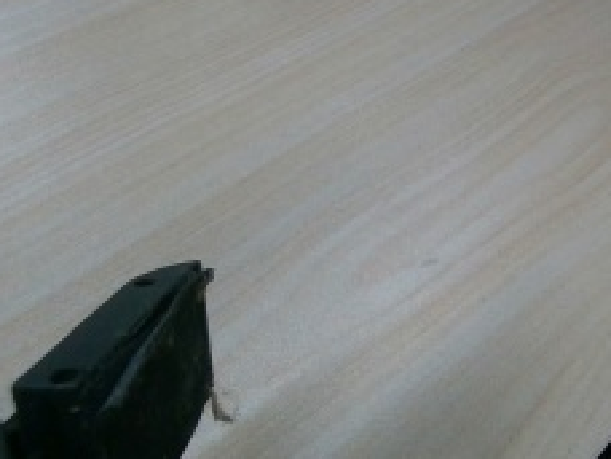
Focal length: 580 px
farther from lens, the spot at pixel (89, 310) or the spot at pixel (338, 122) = The spot at pixel (338, 122)
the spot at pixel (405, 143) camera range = 17.5 cm
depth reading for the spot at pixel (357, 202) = 16.2 cm
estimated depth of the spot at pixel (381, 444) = 12.5 cm
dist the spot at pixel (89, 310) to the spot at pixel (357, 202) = 7.2 cm
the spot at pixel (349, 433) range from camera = 12.6 cm
